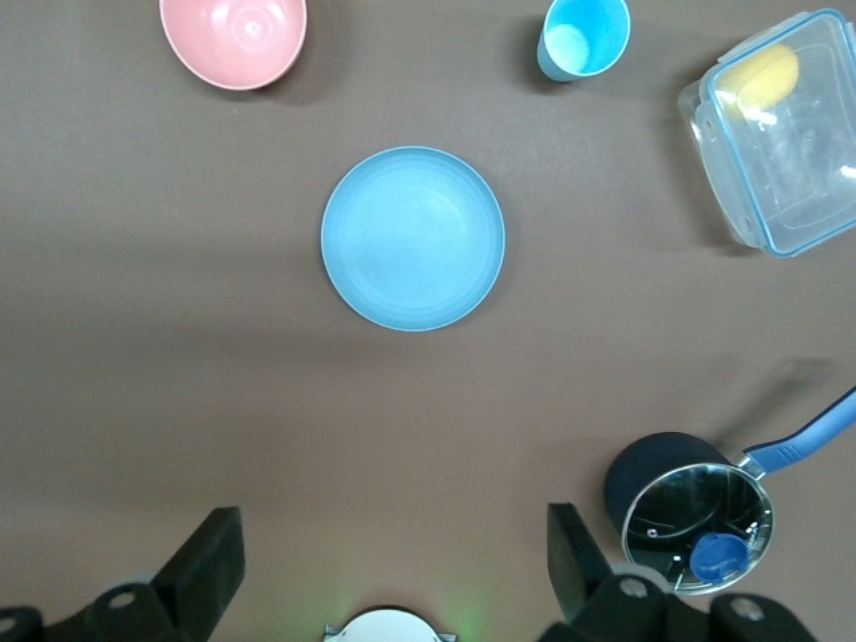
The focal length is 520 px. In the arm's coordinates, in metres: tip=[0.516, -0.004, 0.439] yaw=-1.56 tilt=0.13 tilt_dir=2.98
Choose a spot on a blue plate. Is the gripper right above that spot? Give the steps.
Blue plate: at (411, 228)
Going straight down, the gripper lands at: (425, 284)
Error right in the picture ~ -0.015 m
Error up in the picture ~ 0.063 m
Picture right, in the arm's axes = (cos(yaw), sin(yaw)) = (cos(-1.56), sin(-1.56)) = (0.011, -1.000)
Picture up, in the arm's axes = (-sin(yaw), cos(yaw)) = (1.000, 0.011)
Move = error right * picture right + error up * picture up = -0.015 * (0.011, -1.000) + 0.063 * (1.000, 0.011) = (0.063, 0.016) m
New position = tip + move = (0.516, -0.004) + (0.063, 0.016) = (0.579, 0.012) m
Length of the move = sqrt(0.063**2 + 0.016**2) = 0.065 m
Lined up (within 0.02 m)? 0.065 >= 0.02, so no
